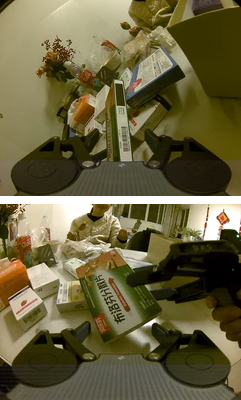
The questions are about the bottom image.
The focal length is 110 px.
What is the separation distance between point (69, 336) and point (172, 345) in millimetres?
81

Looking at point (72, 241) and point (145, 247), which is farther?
point (145, 247)

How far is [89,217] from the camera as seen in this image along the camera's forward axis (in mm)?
672

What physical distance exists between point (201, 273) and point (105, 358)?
0.119m

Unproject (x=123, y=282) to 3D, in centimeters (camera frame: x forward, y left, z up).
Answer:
(15.5, -0.2, 2.0)

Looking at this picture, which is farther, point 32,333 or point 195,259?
point 32,333

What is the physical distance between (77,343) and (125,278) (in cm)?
11.0

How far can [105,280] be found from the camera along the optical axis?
0.535 ft

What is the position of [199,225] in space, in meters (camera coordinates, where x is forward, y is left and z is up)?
(2.290, -2.389, 2.207)

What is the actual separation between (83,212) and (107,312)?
5.226 feet

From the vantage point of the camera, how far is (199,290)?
0.138 meters

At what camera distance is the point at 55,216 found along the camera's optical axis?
1.987 feet

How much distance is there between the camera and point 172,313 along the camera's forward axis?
0.675ft

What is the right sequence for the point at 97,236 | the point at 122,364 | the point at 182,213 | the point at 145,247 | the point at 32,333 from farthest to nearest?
the point at 182,213
the point at 145,247
the point at 97,236
the point at 32,333
the point at 122,364

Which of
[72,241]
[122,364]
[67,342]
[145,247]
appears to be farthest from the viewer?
[145,247]

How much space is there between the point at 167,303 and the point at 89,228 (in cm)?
78.9

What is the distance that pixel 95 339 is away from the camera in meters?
0.146

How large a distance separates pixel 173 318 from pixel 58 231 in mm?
1052

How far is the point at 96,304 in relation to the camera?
15.0cm

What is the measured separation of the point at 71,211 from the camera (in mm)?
821

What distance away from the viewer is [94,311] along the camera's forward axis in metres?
0.146

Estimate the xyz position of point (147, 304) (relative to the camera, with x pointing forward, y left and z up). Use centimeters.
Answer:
(13.7, -3.2, -0.9)

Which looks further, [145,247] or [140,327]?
[145,247]
